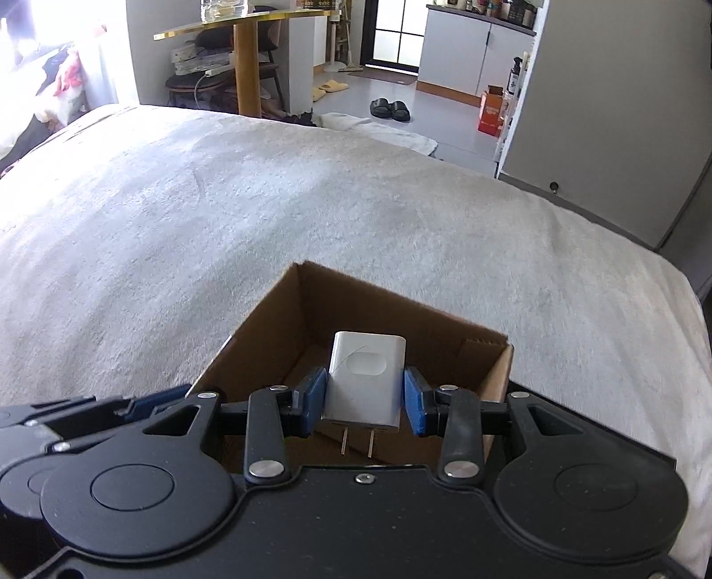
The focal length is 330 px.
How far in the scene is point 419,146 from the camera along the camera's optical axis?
4.946 feet

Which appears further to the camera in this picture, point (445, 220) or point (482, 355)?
point (445, 220)

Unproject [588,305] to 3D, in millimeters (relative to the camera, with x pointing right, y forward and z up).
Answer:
(289, 358, -14)

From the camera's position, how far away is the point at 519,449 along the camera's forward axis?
6.7 centimetres

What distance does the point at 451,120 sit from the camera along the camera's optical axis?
6.163ft

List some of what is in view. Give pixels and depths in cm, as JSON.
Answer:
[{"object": "white charger", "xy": [365, 382], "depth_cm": 13.1}]

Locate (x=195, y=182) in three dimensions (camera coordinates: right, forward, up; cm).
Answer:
(-27.4, 46.2, 18.0)

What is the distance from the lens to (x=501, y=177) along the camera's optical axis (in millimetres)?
1386

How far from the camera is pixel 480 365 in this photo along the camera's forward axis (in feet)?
0.670

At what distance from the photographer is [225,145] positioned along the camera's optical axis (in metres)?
0.546

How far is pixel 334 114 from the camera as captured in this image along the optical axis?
1708 millimetres

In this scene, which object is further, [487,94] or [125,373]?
[487,94]

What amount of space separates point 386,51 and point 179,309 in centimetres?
316.8

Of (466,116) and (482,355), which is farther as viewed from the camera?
(466,116)

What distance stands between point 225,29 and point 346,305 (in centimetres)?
160.0

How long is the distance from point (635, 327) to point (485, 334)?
1.076 feet

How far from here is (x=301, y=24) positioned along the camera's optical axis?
48.38 inches

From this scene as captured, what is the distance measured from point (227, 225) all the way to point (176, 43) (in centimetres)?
147.1
